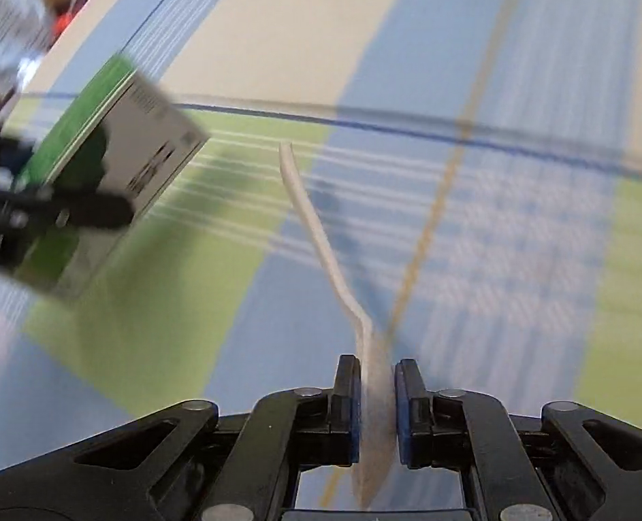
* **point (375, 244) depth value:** 22 cm.
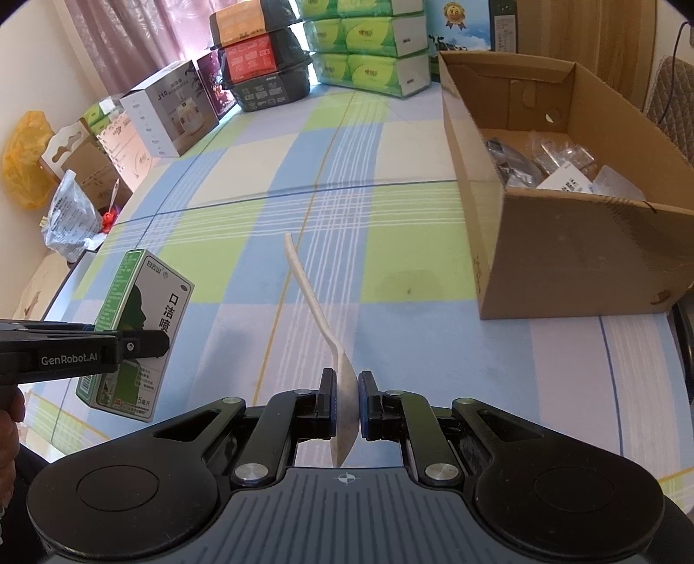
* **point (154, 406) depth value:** 20 cm.
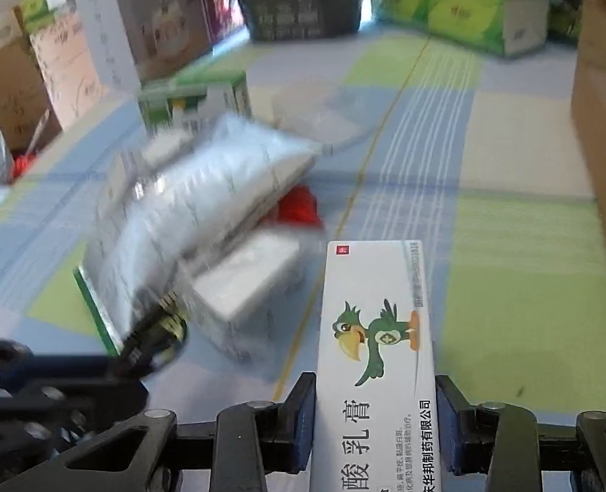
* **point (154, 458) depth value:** 7 cm.
